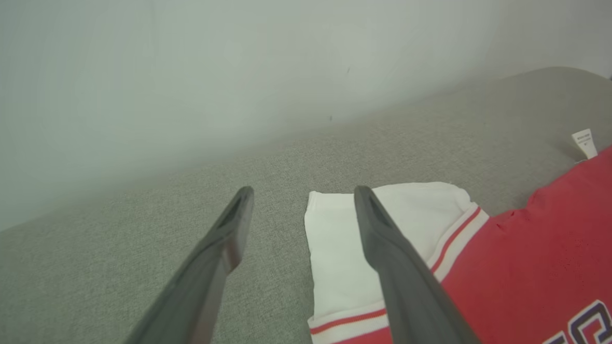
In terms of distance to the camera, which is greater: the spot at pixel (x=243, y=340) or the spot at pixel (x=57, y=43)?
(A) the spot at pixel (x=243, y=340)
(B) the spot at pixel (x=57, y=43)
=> B
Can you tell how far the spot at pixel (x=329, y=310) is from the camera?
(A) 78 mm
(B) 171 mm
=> B
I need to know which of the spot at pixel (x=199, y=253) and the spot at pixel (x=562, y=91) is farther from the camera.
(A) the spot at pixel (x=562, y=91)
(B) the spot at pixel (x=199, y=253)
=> A
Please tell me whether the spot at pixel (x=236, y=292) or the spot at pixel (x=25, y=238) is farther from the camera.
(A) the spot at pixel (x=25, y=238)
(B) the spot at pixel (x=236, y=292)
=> A
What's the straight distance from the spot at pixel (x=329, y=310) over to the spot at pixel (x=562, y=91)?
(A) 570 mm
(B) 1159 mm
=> A
